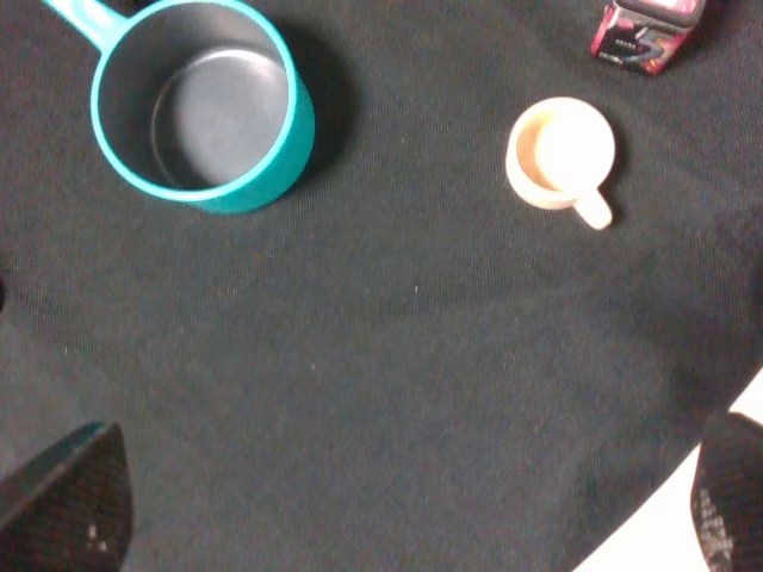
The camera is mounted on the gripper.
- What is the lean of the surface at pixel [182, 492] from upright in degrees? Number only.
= 90
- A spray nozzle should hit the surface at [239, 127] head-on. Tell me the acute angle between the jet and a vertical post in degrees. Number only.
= 3
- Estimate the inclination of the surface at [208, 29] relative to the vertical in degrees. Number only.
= 5
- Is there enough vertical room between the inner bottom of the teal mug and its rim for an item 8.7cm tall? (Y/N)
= N.
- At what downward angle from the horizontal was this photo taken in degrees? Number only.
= 83
